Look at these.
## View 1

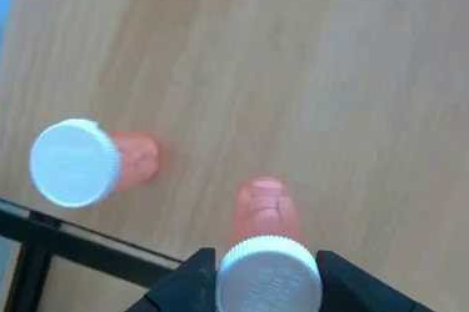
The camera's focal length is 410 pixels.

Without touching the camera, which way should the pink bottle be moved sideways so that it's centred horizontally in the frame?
right
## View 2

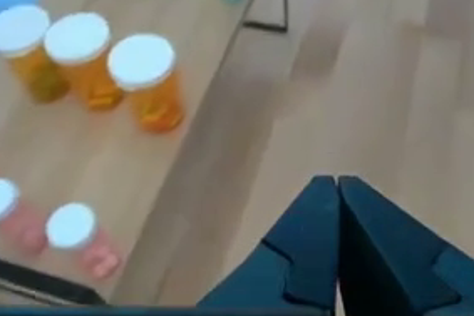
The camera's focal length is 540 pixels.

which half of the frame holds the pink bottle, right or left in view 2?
left
